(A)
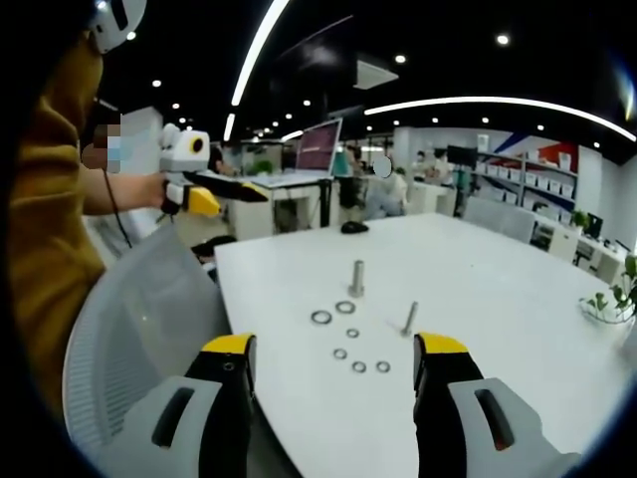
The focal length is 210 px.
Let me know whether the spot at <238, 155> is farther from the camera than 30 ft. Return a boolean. False
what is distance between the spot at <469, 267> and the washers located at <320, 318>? 1.5 ft.
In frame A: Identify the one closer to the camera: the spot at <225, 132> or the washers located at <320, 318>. The washers located at <320, 318>.
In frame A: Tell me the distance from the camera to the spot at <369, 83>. 8.9 ft.
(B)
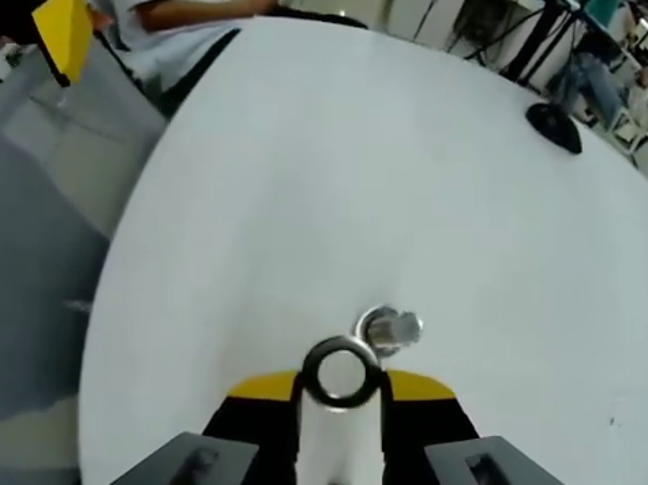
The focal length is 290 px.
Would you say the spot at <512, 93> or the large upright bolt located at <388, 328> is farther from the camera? The spot at <512, 93>.
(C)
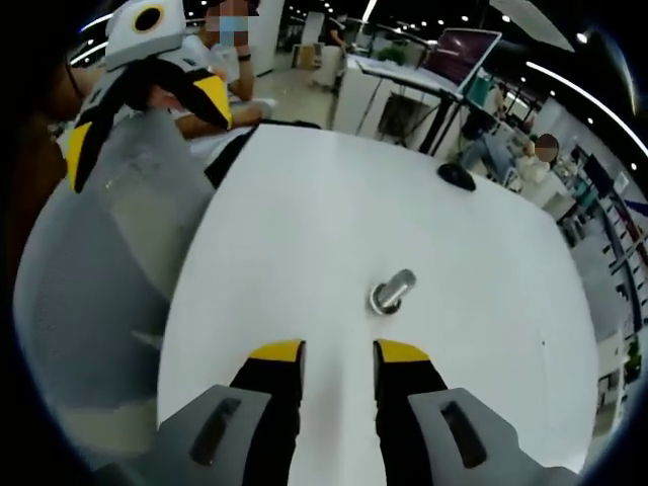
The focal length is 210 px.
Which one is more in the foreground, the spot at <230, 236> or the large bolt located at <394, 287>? The large bolt located at <394, 287>.
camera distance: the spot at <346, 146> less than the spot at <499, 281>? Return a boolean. False
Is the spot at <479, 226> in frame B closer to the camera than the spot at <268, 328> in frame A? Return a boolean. True
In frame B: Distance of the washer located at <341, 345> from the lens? 0.4 ft.
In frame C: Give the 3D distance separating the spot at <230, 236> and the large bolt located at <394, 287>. 0.6 ft.
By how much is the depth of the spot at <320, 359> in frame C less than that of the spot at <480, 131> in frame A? 10.1 ft.
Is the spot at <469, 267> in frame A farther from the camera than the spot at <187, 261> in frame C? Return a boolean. True
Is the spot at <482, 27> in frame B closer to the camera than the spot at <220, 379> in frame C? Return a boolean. False
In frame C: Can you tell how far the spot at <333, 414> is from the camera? 0.5 ft.
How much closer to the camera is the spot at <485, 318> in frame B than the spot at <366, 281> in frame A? 0.8 ft.
